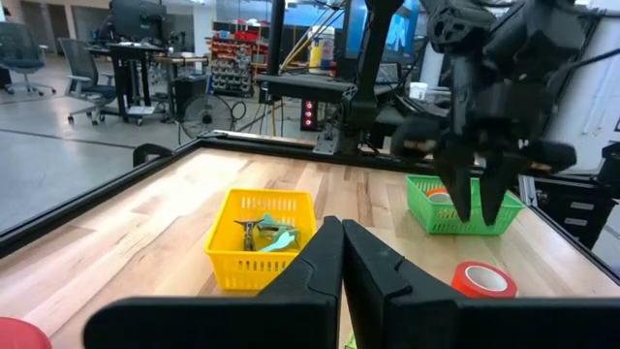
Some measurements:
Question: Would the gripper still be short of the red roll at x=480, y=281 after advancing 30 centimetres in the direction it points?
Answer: No

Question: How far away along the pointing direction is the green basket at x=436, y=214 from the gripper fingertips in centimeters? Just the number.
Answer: 33.8

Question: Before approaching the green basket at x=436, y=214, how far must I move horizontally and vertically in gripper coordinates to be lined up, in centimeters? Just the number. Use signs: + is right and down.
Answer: [+17.9, +16.3]

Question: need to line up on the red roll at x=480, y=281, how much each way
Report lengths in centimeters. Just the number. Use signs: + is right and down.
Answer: [+18.8, +18.6]

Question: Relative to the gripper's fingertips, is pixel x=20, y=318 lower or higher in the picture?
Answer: Lower

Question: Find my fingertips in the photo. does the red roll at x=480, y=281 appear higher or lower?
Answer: Lower

